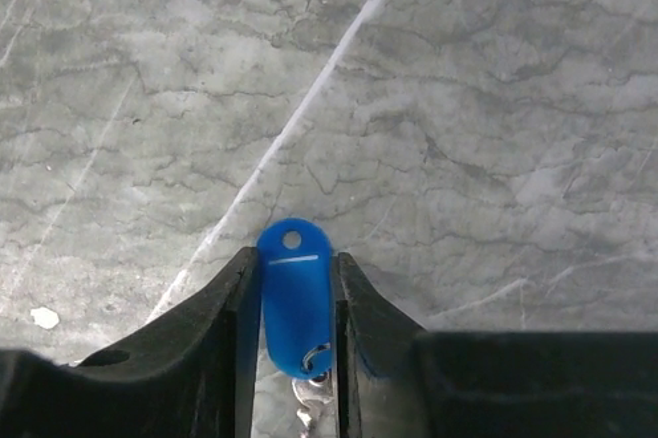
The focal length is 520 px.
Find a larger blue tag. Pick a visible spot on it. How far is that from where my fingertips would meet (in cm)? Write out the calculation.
Where the fingertips would meet: at (306, 257), depth ≈ 14.9 cm
Larger blue tag: at (295, 247), depth ≈ 14.9 cm
Ahead = object depth - fingertip depth = 14.9 - 14.9 = 0.0 cm
Right of the fingertips ≈ -0.3 cm
Down from the fingertips ≈ -0.3 cm
Total distance = sqrt(ahead^2 + right^2 + down^2) = sqrt(0.0^2 + (-0.3)^2 + (-0.3)^2) = 0.4 cm
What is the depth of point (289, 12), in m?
0.14
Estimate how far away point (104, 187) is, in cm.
14.9
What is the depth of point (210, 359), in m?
0.08
